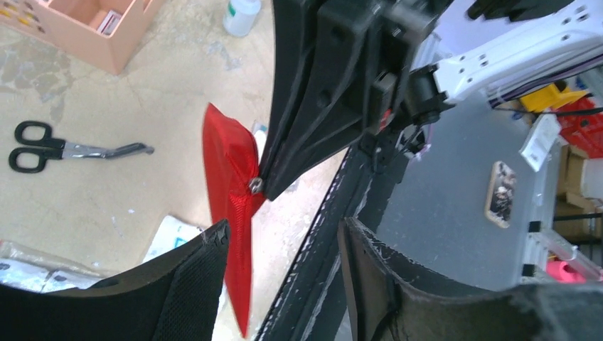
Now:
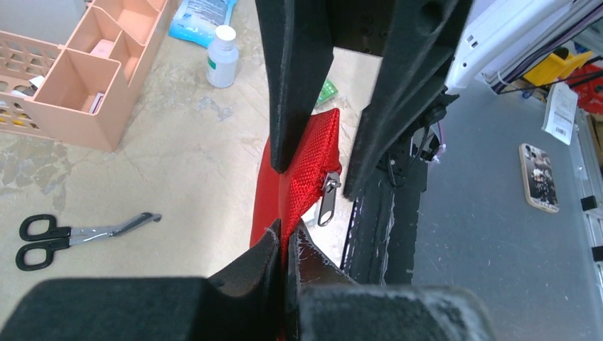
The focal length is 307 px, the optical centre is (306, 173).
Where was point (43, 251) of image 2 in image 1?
[36, 157]
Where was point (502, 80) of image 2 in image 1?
[500, 97]
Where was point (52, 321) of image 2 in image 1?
on the gripper
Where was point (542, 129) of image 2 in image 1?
[519, 152]
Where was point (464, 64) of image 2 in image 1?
[470, 79]
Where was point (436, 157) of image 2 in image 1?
[419, 154]
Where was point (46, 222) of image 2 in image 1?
[42, 130]
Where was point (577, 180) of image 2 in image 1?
[532, 204]
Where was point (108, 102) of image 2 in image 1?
[123, 26]
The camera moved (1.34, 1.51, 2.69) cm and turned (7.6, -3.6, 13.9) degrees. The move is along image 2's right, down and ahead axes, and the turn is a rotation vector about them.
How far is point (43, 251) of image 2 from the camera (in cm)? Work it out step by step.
Match in image 1: (36, 157)
Lens distortion: small
Corrected for the turn = (36, 157) rotated by (-7.6, 3.6, -13.9) degrees = (73, 258)
Parallax in x = 73 - 43 = 30 px
Pixels from centre = 73 - 306 = -233 px
Depth = (focal length · move right - pixels from centre · move ahead) / parallax = (307 · 1.34 - (-233) · 2.69) / 30 = (411.38 - (-626.77)) / 30 = 1038.15 / 30 = 34.6 cm
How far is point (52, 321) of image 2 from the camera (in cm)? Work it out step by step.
Match in image 1: it moves with the camera, so can't triangulate
Depth by eye ≈ 3.1 cm
